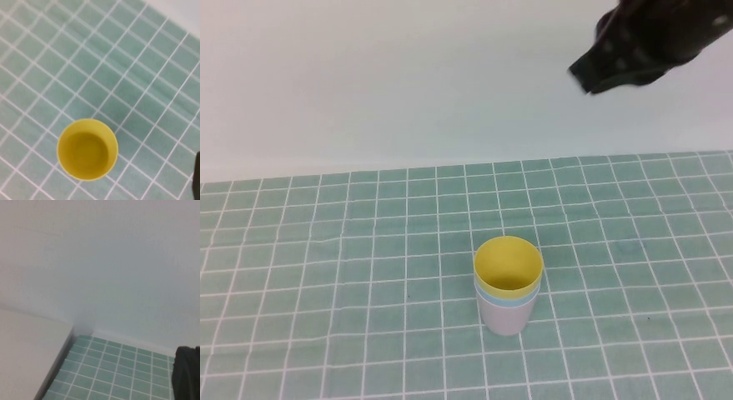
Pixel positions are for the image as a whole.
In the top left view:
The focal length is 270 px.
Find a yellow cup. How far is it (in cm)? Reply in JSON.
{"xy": [87, 149], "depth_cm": 43.0}
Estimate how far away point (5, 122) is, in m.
0.462
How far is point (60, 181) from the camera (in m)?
0.444
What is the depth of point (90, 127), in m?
0.396
